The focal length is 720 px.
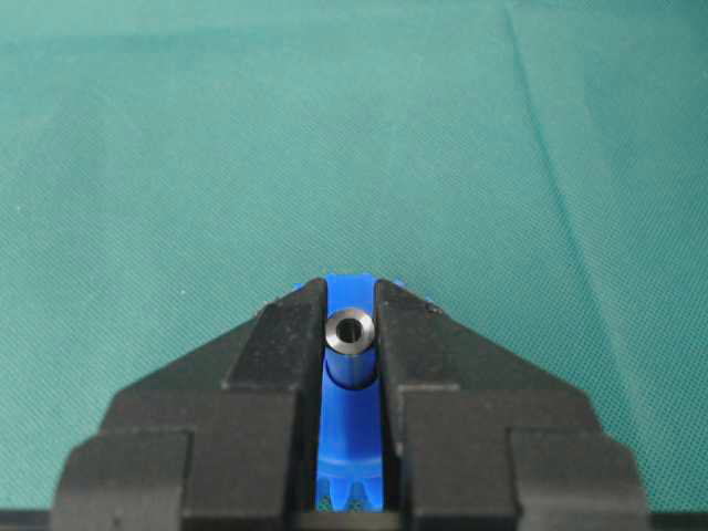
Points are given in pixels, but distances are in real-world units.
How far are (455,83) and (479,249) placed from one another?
73 millimetres

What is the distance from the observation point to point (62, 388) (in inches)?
8.63

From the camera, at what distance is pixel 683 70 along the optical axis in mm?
280

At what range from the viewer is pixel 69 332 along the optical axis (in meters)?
0.228

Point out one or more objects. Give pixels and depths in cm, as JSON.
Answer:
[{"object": "shaft", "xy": [351, 329], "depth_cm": 14.9}]

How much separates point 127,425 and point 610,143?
22.6 centimetres

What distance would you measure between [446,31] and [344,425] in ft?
0.600

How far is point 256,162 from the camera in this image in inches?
10.19

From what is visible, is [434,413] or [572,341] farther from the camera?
[572,341]

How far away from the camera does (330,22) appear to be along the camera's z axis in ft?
0.952

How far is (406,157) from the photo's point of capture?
260 millimetres

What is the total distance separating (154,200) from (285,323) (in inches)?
5.73

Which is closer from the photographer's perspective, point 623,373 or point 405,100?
point 623,373

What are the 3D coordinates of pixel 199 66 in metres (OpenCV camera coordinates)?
(-0.058, -0.081, 0.279)

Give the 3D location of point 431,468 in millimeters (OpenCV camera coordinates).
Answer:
(10, 23, 85)

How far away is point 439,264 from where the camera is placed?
0.788 feet

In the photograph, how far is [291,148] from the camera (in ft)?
0.859

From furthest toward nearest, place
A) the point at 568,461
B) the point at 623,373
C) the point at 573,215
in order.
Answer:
the point at 573,215 > the point at 623,373 > the point at 568,461
